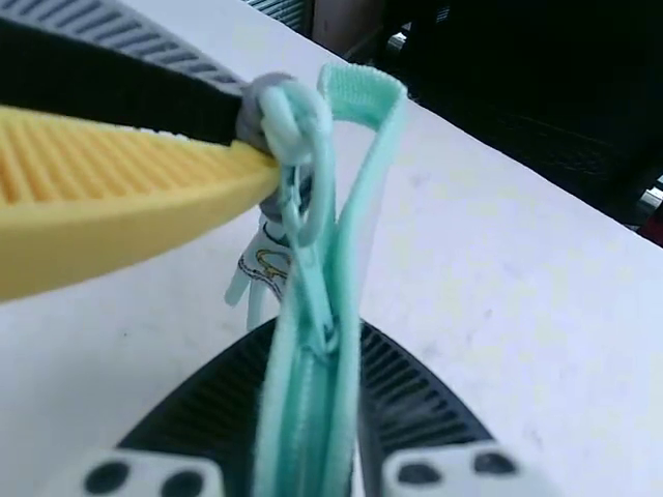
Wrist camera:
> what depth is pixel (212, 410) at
91 mm.
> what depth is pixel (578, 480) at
294 mm.
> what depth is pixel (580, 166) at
657 mm.
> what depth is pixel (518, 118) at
670 mm.
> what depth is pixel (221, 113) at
92 mm.
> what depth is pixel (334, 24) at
1178 mm.
